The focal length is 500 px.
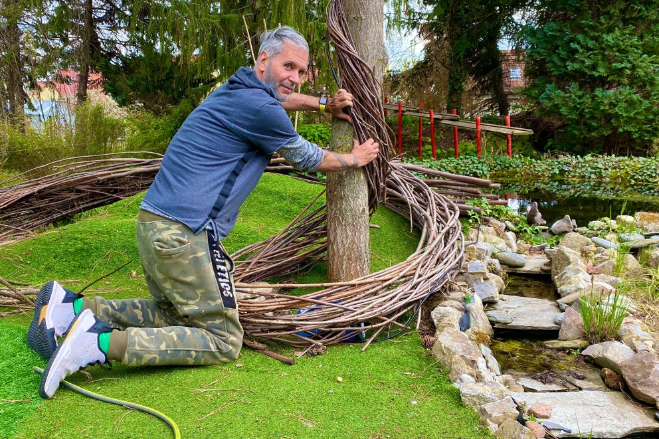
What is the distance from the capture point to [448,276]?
339cm

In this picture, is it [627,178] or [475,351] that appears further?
[627,178]

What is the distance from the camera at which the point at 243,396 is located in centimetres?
228

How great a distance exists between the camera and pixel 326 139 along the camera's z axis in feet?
34.6

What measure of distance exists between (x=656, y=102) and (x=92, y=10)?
13.7 metres

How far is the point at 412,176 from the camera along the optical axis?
4.31m

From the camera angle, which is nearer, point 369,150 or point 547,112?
point 369,150

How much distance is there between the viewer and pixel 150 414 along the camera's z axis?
212cm

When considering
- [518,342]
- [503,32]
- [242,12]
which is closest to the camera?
[518,342]

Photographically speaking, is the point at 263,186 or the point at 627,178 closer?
the point at 263,186

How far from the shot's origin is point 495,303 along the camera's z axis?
372 cm

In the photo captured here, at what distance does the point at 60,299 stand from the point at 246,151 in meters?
1.22

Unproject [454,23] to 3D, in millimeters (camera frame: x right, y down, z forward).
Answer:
(4041, -6358, 16141)

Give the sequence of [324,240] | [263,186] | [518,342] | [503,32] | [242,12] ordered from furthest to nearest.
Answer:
[503,32]
[242,12]
[263,186]
[324,240]
[518,342]

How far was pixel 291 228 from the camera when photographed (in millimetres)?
3920

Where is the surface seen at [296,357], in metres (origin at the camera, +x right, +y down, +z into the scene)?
(-0.18, 0.75, 2.71)

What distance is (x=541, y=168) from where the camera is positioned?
11.4 metres

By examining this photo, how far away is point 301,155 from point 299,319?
36.8 inches

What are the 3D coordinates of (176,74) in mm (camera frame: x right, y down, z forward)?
(-3427, -3241, 11133)

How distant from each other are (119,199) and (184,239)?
3.42 m

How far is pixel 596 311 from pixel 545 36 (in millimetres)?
11873

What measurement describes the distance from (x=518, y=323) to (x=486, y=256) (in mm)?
1130

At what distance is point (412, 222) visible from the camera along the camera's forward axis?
13.3ft
